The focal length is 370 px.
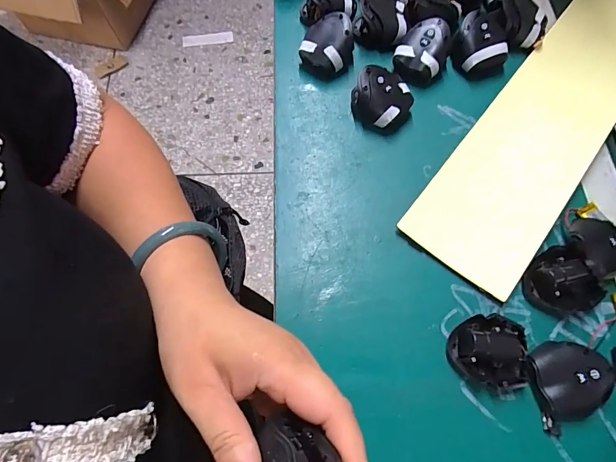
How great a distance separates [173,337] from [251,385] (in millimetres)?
49

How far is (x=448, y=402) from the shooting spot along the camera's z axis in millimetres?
289

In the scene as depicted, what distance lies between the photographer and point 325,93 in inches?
15.74

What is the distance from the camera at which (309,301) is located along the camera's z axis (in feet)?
1.049

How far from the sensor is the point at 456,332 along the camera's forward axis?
0.298m

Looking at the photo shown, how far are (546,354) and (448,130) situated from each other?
22.2cm

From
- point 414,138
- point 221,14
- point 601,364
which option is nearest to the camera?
point 601,364

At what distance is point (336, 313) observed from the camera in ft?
1.032

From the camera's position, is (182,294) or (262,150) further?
(262,150)

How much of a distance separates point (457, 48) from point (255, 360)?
0.370 metres

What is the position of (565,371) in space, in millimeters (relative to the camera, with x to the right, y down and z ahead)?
(194, 106, 276)

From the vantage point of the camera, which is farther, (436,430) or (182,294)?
(436,430)

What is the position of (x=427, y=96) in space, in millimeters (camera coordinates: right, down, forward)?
(130, -147, 393)

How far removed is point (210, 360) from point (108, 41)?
5.311 feet

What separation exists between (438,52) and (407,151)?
0.110 meters

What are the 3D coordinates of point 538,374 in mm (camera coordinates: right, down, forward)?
(175, 108, 279)

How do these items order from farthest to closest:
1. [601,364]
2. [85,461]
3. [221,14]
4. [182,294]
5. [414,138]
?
[221,14], [414,138], [601,364], [182,294], [85,461]

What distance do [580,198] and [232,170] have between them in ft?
3.381

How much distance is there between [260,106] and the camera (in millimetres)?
1280

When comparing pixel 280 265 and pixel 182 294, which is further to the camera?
pixel 280 265

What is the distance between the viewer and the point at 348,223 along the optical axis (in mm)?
345

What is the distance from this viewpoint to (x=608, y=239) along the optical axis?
0.301m

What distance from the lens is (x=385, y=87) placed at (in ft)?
1.162
